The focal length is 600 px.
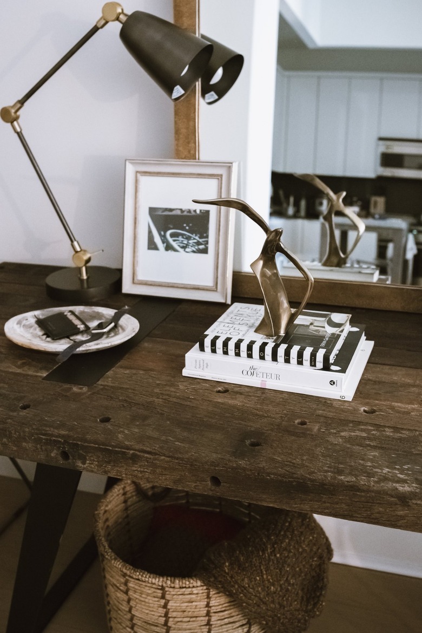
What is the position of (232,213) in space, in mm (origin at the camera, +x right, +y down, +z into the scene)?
(47, -229, 1325)

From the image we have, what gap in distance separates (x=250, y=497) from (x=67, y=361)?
1.54ft

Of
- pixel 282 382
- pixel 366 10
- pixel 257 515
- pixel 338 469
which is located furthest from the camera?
pixel 257 515

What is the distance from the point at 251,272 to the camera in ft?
4.61

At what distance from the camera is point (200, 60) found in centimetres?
121

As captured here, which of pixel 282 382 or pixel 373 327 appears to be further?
pixel 373 327

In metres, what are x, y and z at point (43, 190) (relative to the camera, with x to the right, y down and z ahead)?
(-0.45, -0.34, 1.60)

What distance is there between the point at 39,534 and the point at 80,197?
873 millimetres

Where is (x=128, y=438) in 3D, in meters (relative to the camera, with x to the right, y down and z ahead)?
(-0.11, 0.17, 0.82)

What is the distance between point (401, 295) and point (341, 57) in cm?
51

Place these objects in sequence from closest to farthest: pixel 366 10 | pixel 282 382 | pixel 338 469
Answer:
pixel 338 469 → pixel 282 382 → pixel 366 10

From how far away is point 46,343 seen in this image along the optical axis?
1.08 meters

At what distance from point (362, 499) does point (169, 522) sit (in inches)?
33.3

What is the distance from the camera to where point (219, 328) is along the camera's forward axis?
1.06 meters

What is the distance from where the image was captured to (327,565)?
1200mm

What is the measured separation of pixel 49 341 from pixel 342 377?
54 centimetres

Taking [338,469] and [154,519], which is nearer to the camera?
[338,469]

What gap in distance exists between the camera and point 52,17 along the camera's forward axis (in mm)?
1456

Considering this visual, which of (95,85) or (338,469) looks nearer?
(338,469)

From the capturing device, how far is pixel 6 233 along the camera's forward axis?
1.67m

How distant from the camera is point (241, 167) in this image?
135cm

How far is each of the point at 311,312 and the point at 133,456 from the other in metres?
0.50

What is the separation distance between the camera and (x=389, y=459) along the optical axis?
30.3 inches
